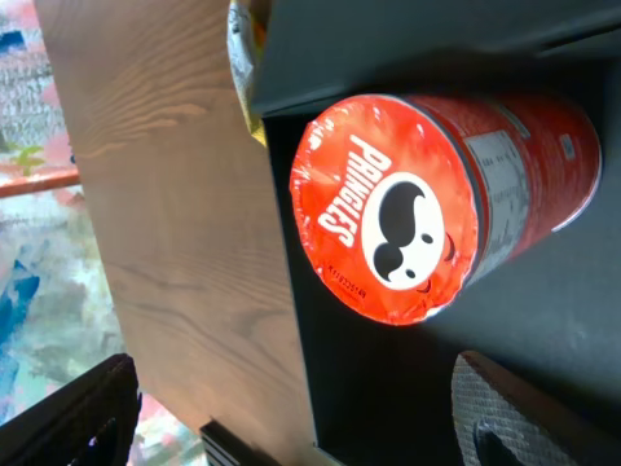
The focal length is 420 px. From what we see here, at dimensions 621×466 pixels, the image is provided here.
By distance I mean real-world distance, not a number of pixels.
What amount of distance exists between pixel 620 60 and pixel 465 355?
133 mm

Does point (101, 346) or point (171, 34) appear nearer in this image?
point (171, 34)

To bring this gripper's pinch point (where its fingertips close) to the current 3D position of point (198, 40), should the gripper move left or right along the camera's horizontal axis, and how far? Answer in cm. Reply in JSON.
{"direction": "left", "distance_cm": 9.1}

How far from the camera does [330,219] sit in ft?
0.474

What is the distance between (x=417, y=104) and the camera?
114mm

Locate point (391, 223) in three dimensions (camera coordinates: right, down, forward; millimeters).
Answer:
(24, -3, 128)

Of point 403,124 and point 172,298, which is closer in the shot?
point 403,124

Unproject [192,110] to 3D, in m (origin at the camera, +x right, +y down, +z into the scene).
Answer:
(-0.112, -0.116, 0.391)

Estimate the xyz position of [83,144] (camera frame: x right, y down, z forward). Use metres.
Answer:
(-0.382, -0.149, 0.684)

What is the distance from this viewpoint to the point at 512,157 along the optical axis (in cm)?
12.3

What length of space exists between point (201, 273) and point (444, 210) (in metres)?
0.394

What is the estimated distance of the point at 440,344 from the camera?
24.5 cm

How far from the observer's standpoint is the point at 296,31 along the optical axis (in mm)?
173

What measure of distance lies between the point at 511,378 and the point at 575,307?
5.29 inches

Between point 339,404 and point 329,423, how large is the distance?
0.038 feet

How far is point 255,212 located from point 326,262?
0.710 ft

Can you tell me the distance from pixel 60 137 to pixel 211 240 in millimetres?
752

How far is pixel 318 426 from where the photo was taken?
22.5cm

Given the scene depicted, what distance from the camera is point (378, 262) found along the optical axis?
5.28 inches

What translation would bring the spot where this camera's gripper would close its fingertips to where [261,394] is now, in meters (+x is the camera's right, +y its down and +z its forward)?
(-0.046, 0.133, 0.339)

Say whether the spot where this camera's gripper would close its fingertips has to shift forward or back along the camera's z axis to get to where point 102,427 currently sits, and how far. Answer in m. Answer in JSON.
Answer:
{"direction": "back", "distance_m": 0.018}

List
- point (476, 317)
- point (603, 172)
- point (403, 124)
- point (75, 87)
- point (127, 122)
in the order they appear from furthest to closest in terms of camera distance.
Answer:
1. point (75, 87)
2. point (127, 122)
3. point (476, 317)
4. point (603, 172)
5. point (403, 124)

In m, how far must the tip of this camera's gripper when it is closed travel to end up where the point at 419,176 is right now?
0.065

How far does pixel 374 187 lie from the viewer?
12.9 centimetres

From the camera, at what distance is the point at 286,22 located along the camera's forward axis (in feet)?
0.590

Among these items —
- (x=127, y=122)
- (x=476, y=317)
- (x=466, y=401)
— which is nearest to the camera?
(x=466, y=401)

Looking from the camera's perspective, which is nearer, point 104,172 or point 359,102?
point 359,102
